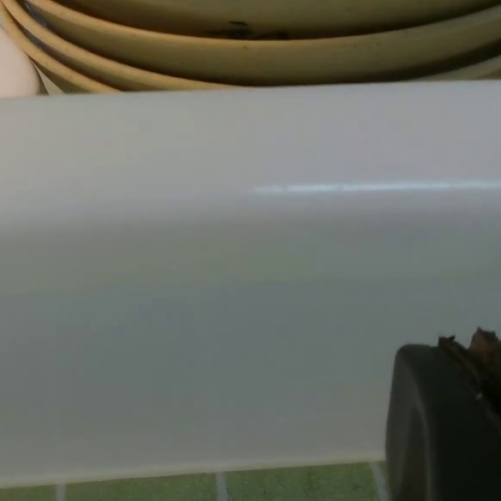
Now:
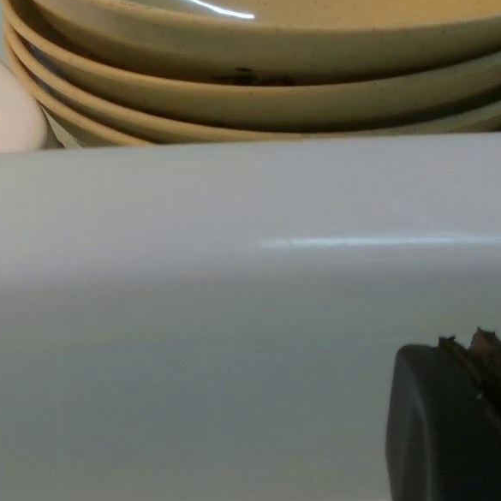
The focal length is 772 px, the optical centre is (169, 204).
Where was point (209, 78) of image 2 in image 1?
[204, 32]
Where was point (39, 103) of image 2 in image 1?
[31, 59]
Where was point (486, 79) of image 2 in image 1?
[484, 34]
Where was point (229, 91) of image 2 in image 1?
[224, 45]
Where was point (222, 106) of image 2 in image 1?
[216, 61]
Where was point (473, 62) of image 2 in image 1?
[471, 16]
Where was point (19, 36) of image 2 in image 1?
out of view
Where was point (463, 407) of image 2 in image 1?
on the gripper
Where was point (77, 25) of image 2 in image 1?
out of view
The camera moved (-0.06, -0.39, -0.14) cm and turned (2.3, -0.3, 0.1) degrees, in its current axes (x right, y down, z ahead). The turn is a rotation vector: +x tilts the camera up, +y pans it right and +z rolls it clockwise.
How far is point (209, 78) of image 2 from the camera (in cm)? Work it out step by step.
In image 1: (204, 32)
Lens distortion: small
Without the rotation = (204, 32) rotated by (-2.3, 0.3, -0.1) degrees = (207, 64)
Shift in y = 64 - 78 = -14 px
Pixels from centre = 64 - 204 = -140 px
Depth = (focal length · move down - pixels from centre · move ahead) / shift = (772 · (-0.39) - (-140) · (-0.14)) / (-14) = (-301.08 - 19.6) / (-14) = -320.68 / (-14) = 22.9 cm
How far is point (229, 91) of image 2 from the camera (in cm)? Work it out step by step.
In image 1: (224, 45)
Lens distortion: small
Without the rotation = (224, 45) rotated by (-2.3, 0.3, -0.1) degrees = (227, 77)
Shift in y = 77 - 91 = -14 px
Pixels from centre = 77 - 204 = -127 px
Depth = (focal length · move down - pixels from centre · move ahead) / shift = (772 · (-0.39) - (-127) · (-0.14)) / (-14) = (-301.08 - 17.78) / (-14) = -318.86 / (-14) = 22.8 cm
